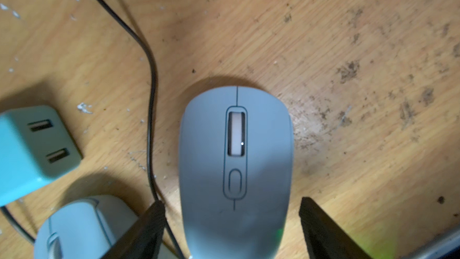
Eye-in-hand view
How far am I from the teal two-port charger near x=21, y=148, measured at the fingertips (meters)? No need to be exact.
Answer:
0.12 m
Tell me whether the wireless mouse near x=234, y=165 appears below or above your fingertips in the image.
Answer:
above
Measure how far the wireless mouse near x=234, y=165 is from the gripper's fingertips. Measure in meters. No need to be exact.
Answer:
0.03 m
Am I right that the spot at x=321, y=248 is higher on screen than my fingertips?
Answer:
no
